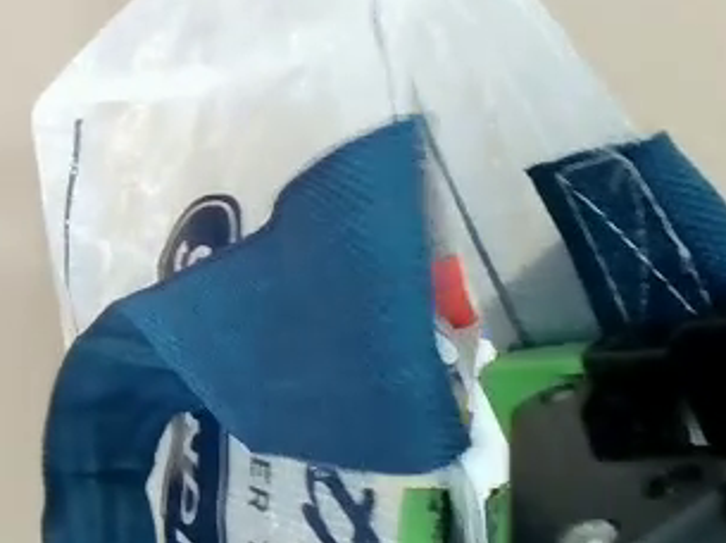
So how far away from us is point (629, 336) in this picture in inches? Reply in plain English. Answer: Depth: 4.1 inches.
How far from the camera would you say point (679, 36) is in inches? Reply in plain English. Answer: Looks like 17.1 inches.
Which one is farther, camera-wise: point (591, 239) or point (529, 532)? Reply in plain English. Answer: The more distant is point (591, 239).
